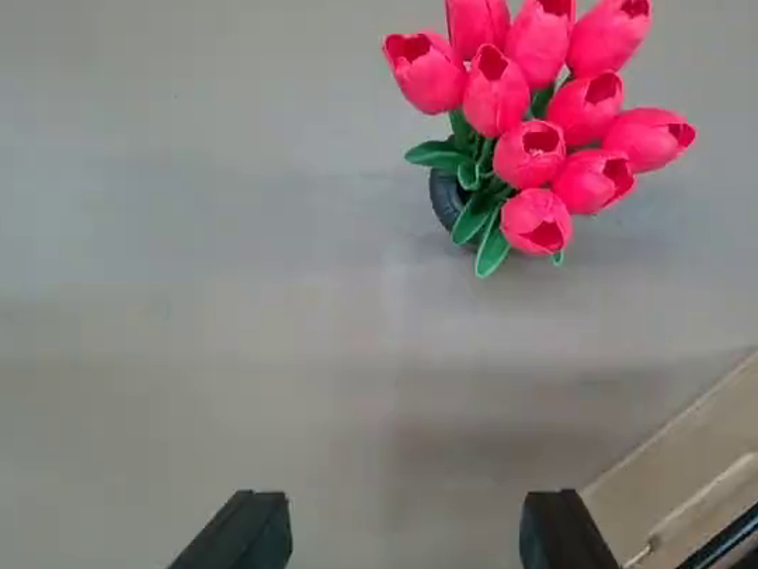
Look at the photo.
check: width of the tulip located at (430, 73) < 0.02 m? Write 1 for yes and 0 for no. 0
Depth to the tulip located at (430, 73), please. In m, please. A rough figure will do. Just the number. 0.26
